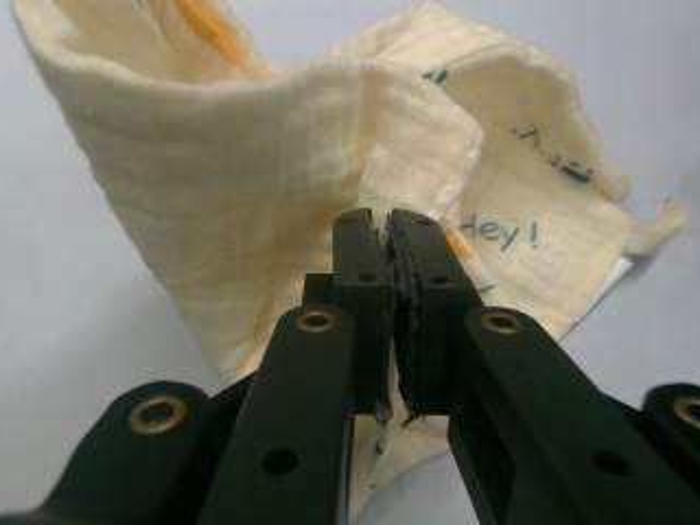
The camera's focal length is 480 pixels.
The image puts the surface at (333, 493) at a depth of 48 mm.
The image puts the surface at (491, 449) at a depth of 74 mm.
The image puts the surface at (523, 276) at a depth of 174 mm.
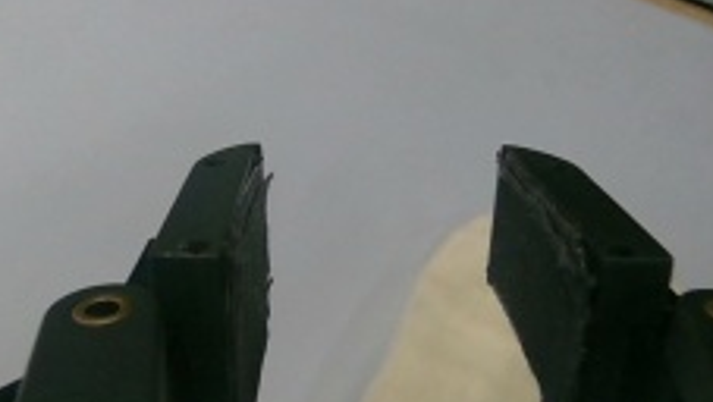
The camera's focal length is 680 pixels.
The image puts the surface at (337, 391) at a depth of 168 mm.
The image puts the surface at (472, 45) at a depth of 248 mm.
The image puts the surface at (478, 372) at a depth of 173 mm.
